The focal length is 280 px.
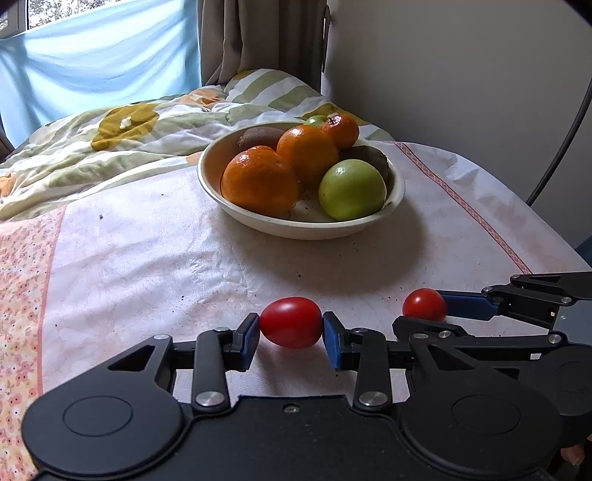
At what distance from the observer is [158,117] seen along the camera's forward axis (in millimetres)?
694

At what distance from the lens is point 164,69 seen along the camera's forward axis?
104.9 cm

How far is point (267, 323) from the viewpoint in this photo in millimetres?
149

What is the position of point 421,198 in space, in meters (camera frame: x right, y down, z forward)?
(0.150, -0.068, 0.291)

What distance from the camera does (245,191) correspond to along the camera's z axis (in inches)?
7.81

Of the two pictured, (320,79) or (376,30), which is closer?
(376,30)

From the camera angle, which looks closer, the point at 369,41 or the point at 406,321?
the point at 406,321

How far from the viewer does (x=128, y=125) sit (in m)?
0.70

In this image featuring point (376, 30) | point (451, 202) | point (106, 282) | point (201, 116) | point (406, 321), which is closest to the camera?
point (406, 321)

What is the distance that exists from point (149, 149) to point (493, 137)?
99.8cm

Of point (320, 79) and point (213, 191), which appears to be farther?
point (320, 79)

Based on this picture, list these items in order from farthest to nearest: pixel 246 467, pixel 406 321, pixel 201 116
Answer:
pixel 201 116 → pixel 406 321 → pixel 246 467

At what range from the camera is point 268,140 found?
0.27 metres

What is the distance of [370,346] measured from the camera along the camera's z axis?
9.5cm

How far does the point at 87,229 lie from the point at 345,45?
1300 millimetres

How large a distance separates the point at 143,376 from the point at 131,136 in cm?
85.5

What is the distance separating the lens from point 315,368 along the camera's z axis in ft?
0.52

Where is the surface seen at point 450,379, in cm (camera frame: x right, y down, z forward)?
(4.3, 3.3, 6.1)

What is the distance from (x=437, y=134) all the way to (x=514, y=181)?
32.2 cm

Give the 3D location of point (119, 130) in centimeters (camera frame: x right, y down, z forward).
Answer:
(-55.8, -41.0, 69.8)

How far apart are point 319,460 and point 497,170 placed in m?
0.89

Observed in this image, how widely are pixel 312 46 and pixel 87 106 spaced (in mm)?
1184

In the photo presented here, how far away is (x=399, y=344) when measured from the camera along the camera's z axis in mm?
99
